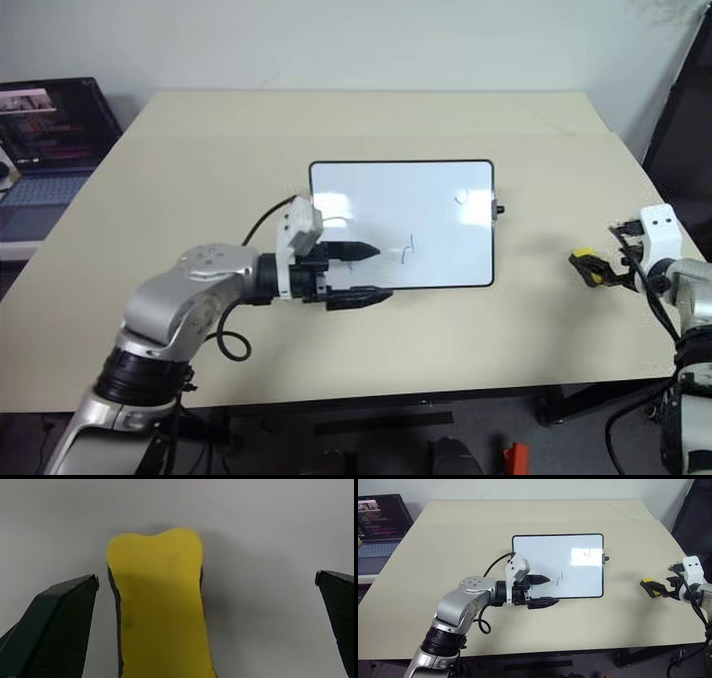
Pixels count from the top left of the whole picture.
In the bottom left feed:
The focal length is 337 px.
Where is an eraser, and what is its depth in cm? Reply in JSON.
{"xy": [161, 632], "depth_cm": 11.5}
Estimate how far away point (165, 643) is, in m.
0.114
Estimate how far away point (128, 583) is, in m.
0.122
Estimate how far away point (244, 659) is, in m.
0.128
